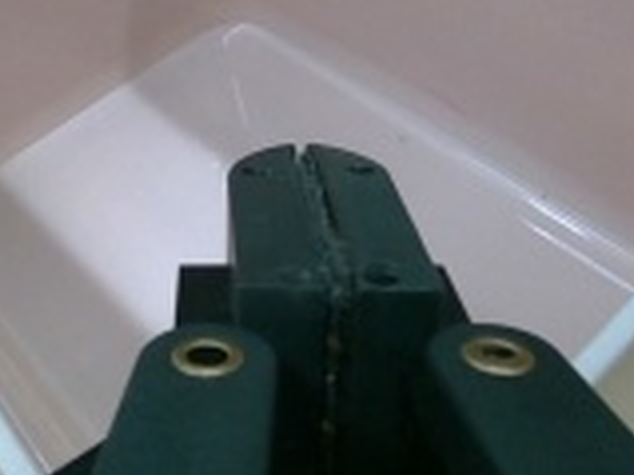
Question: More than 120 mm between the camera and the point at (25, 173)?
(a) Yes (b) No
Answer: (a)

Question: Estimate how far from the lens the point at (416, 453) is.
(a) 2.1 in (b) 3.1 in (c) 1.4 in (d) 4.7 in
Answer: (b)

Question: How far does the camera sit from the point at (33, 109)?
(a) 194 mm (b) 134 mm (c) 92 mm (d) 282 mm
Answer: (d)

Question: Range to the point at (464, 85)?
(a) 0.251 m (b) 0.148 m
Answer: (a)

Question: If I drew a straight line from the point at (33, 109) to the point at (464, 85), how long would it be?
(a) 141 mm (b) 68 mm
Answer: (a)

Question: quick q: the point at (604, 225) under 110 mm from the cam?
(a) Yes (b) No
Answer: (b)

